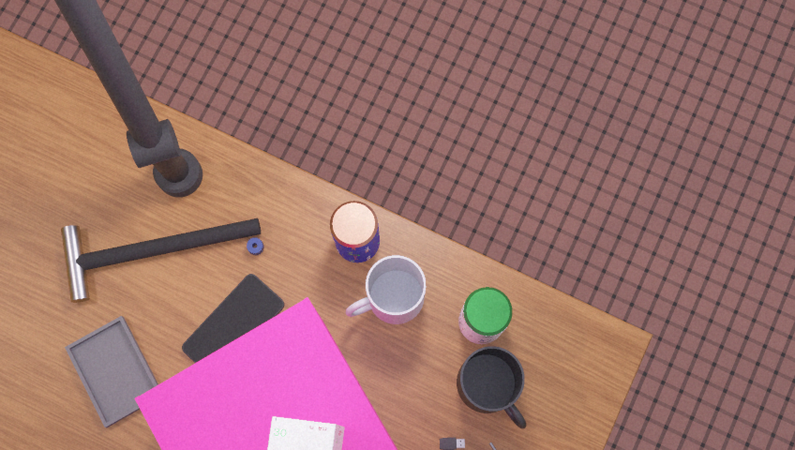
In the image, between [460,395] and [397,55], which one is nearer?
[460,395]

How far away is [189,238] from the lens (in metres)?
1.45

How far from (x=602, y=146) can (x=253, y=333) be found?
1381 mm

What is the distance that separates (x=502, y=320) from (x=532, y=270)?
3.302ft

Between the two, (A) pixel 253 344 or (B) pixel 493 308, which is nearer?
(A) pixel 253 344

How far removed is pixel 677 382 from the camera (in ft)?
7.39

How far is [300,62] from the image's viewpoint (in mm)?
2427

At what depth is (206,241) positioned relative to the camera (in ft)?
4.75

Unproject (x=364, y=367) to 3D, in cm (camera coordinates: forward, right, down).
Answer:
(142.9, -4.8, 20.5)

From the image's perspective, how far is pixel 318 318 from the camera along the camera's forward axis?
1.21 m

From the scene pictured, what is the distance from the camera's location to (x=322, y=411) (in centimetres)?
119.0

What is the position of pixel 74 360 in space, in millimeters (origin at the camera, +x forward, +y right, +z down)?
(1422, -464, 195)

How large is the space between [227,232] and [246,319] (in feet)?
0.43

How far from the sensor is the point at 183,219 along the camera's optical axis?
1.48m

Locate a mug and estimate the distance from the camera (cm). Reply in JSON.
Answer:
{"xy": [393, 291], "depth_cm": 144.9}

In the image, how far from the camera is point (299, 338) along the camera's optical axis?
3.965 ft

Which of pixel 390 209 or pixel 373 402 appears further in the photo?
pixel 390 209

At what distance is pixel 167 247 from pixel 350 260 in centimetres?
26.7
